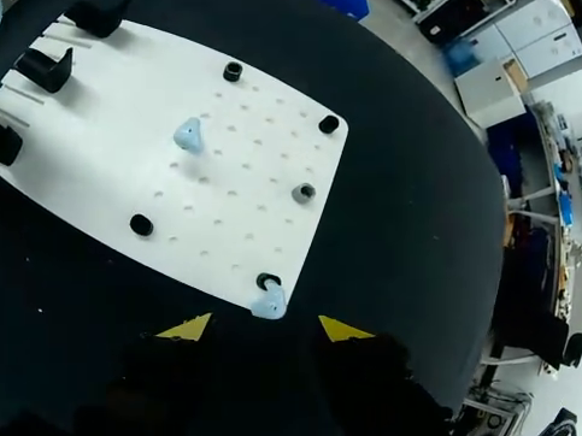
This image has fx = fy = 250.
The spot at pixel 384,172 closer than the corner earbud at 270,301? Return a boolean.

false

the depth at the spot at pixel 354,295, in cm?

The camera is 18.5 cm from the spot at pixel 354,295.

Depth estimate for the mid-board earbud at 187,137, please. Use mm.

It's about 112 mm away.

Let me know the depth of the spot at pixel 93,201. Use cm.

Depth: 11.6 cm.

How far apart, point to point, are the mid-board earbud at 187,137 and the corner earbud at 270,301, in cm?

Around 9.2 cm.

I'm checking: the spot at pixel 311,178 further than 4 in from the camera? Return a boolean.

true

